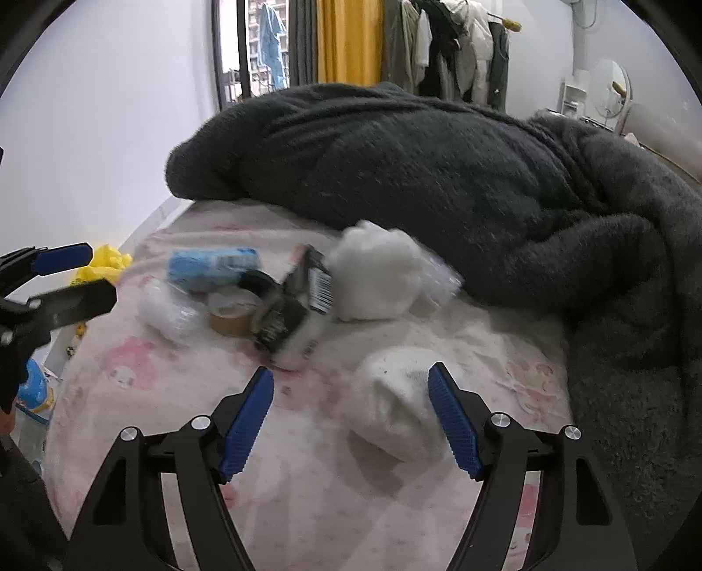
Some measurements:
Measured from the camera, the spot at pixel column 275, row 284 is 6.3 in away.
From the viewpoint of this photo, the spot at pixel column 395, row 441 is 4.3 in away.
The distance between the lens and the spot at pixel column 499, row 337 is 7.3 in.
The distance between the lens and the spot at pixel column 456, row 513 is 3.9 in.
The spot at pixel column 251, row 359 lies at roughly 6.6 in from the camera.
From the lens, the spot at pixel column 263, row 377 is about 4.1 in away.
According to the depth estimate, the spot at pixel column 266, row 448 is 4.9 in from the camera.
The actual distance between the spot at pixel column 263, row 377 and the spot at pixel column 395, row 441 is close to 2.6 in.
